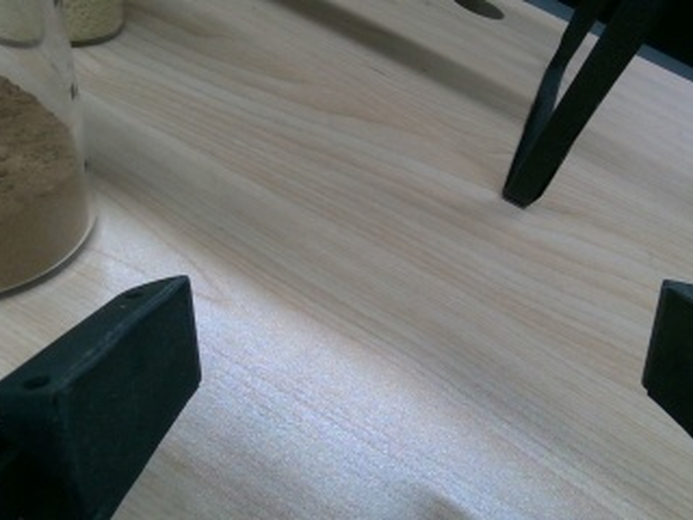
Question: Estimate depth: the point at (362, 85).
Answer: 242 mm

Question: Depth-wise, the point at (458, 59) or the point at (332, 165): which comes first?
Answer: the point at (332, 165)

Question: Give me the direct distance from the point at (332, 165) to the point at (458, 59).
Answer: 163 mm

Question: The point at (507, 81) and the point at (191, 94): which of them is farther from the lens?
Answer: the point at (507, 81)

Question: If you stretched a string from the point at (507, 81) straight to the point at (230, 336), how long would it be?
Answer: 256 mm

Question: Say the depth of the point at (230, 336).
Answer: 130 mm

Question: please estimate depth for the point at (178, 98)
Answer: 195 mm

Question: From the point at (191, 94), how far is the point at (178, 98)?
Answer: 6 mm

